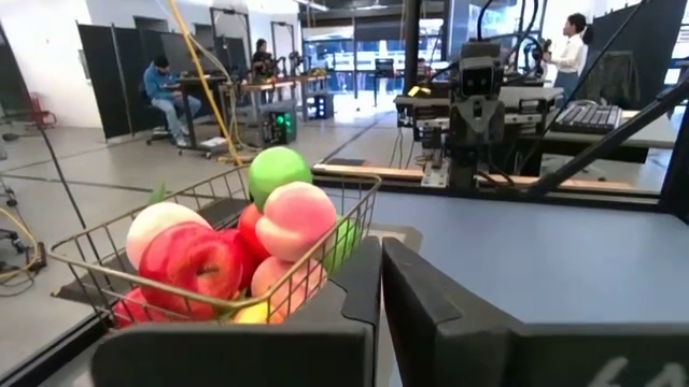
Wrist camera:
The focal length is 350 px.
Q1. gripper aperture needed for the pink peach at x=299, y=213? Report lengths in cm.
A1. 7.4

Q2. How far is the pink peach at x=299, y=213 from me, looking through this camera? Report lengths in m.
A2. 0.317

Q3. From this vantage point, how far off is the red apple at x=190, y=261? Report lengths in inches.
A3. 10.8

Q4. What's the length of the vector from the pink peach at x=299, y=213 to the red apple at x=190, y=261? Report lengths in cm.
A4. 9.9

